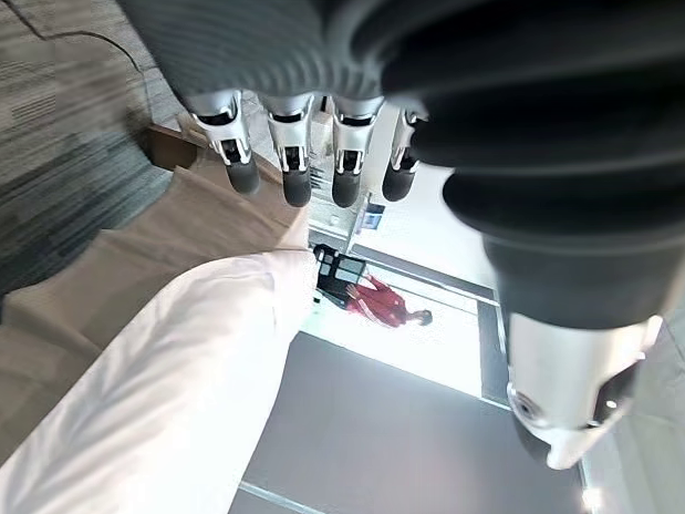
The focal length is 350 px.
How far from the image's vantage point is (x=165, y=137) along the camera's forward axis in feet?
2.868

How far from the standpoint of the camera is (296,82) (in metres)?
0.078

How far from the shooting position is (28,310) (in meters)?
0.461

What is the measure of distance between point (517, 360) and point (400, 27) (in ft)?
0.301

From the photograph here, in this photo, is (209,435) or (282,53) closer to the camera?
(282,53)

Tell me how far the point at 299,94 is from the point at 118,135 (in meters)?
0.933

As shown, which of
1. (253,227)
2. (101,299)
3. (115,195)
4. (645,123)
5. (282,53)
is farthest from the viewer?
(115,195)

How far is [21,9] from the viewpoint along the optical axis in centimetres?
54.6

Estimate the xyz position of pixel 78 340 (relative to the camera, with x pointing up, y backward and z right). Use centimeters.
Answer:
(-11.1, -45.3, -34.8)

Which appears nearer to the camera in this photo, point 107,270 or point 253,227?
point 107,270

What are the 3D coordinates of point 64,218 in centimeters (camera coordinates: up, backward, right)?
(8.2, -76.4, -60.5)

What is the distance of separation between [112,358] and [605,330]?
50.8 centimetres

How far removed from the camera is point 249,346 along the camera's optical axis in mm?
557

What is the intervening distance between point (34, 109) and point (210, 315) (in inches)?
20.06

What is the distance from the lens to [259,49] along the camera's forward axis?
68 millimetres

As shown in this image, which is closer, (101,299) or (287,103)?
(287,103)

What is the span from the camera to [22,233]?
0.682 meters

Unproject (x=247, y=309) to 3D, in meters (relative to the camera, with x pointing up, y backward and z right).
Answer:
(-0.084, -0.546, -0.151)

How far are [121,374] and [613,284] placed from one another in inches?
19.79

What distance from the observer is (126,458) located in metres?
0.385

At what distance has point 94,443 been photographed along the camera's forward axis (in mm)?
372

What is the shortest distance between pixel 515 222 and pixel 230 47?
0.203 ft

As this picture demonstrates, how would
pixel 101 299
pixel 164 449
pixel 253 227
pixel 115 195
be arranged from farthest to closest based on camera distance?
pixel 115 195 → pixel 253 227 → pixel 101 299 → pixel 164 449
